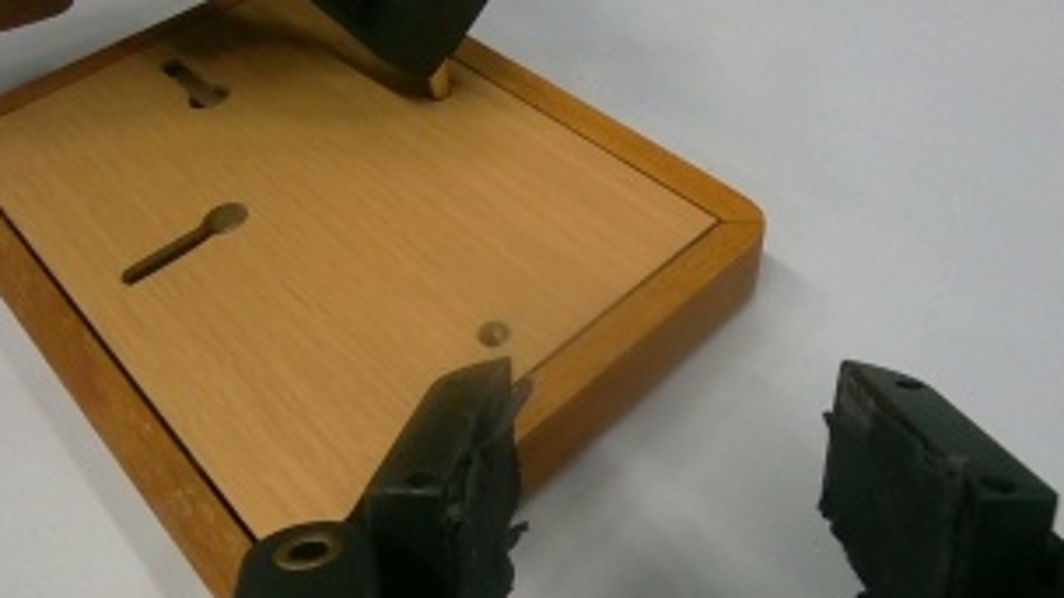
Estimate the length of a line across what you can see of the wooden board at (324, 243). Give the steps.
True size ≈ 11.8 cm
Edge pixels: (85, 412), (549, 85)
Size in the image = √((549 − 85)² + (412 − 85)²) = 568 px
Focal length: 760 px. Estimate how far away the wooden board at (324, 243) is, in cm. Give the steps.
Depth = focal length × true size ÷ size in the image = 760 × 11.8 ÷ 568 = 15.8 cm
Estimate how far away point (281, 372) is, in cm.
13.6
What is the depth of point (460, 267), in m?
0.148
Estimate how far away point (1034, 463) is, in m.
0.140
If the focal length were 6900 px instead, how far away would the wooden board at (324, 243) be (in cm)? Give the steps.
Depth = focal length × true size ÷ size in the image = 6900 × 11.8 ÷ 568 = 143.3 cm
